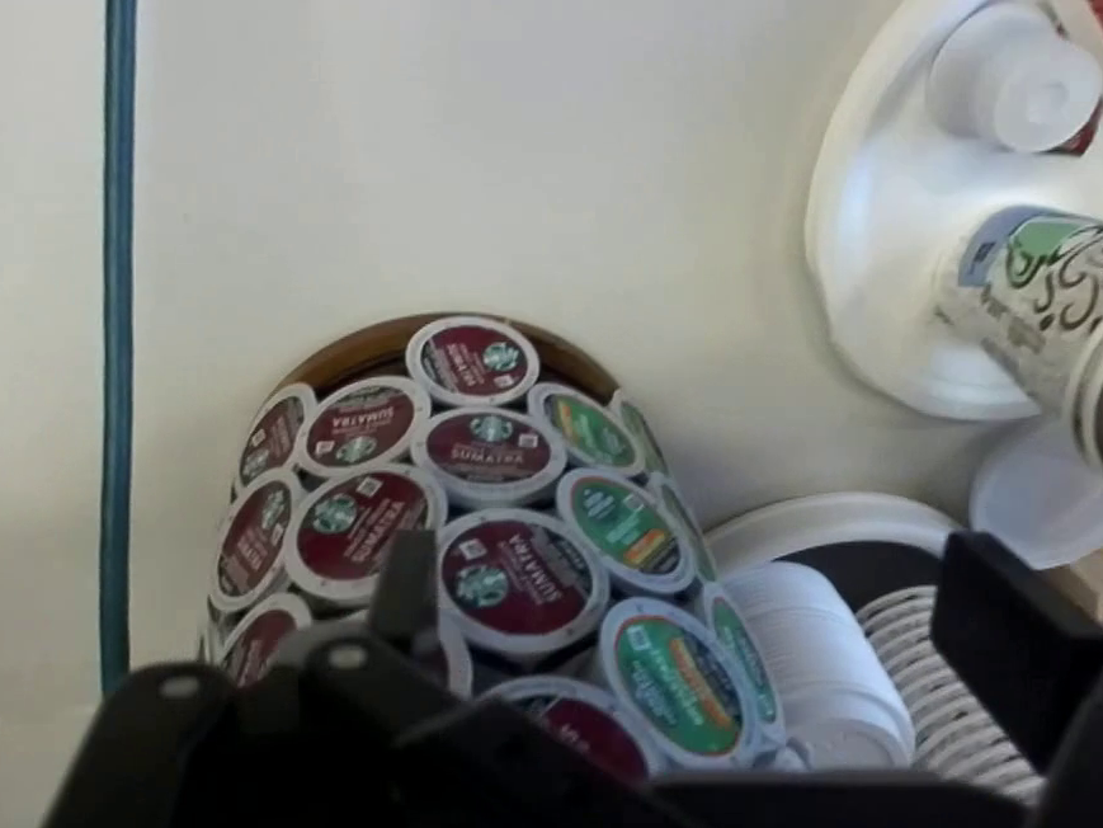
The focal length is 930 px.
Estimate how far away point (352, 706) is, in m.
0.10
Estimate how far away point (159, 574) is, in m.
0.45
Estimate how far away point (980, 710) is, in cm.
42.4
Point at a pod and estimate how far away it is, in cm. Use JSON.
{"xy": [470, 357], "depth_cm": 35.8}
